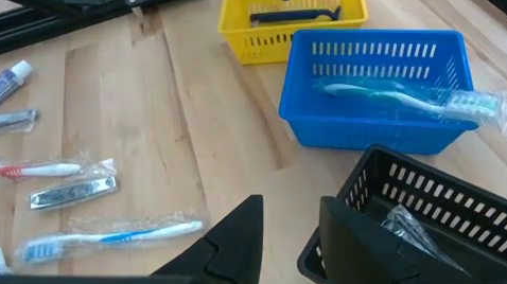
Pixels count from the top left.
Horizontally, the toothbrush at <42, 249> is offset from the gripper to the left.
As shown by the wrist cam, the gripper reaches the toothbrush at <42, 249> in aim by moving down.
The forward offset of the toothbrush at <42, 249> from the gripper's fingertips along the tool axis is 0.152 metres.
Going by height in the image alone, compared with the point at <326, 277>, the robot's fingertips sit higher.
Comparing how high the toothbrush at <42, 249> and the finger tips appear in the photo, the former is lower.
